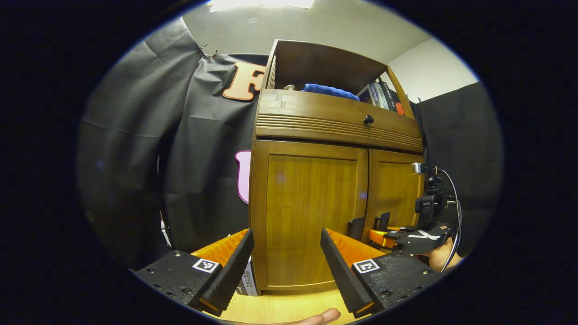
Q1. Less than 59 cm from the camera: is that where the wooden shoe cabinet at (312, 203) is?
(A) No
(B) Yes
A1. (B) Yes

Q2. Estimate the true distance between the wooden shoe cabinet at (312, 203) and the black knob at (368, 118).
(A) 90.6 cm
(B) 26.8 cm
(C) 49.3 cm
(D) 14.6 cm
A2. (B) 26.8 cm

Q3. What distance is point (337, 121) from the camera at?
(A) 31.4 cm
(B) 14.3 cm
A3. (A) 31.4 cm

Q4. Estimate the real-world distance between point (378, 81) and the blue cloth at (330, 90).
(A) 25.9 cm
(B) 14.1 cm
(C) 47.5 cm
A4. (C) 47.5 cm

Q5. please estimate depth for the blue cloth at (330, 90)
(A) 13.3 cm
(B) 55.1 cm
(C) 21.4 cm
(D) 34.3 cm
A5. (D) 34.3 cm

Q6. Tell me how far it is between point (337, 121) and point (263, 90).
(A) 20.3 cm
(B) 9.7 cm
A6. (A) 20.3 cm

